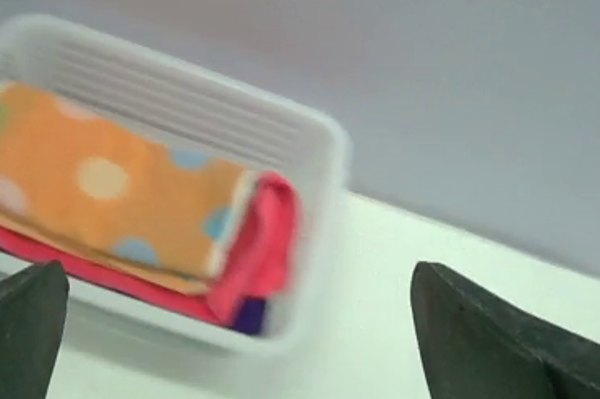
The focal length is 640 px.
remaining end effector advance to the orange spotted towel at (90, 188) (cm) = 26.5
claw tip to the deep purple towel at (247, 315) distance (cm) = 35.8
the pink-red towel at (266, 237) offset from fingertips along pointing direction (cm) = 23.0
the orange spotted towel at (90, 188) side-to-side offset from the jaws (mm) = left: 138
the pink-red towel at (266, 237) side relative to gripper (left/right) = right
